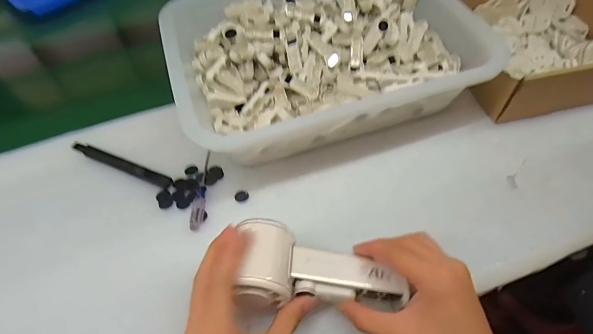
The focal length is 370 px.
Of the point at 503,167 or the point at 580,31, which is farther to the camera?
the point at 580,31

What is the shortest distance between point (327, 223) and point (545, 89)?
27.7cm

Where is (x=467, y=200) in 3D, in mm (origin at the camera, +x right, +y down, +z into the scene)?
(178, 35, 388)

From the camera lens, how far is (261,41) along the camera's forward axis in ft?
1.53

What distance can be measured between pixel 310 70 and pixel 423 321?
0.31m

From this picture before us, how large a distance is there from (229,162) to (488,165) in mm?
291

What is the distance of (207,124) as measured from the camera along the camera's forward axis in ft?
1.40

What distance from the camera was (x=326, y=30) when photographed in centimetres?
47.7

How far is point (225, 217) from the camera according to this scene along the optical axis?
0.39 metres

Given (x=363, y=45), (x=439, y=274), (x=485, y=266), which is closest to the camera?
(x=439, y=274)

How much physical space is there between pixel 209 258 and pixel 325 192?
161 millimetres

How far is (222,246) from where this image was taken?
294 mm

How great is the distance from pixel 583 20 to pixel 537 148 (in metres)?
0.23

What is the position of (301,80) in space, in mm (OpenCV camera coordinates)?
(6, -105, 452)

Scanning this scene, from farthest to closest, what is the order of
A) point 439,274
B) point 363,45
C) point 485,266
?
1. point 363,45
2. point 485,266
3. point 439,274

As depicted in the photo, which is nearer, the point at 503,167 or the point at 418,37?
the point at 503,167

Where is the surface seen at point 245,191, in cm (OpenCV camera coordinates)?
(-5.6, 2.6, 40.4)

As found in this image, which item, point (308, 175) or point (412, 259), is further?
point (308, 175)

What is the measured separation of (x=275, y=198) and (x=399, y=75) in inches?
8.26

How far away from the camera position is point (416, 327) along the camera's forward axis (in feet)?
0.87

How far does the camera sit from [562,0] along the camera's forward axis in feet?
1.68

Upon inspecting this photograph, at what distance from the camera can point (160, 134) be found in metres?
0.46

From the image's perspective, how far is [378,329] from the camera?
27.9 centimetres
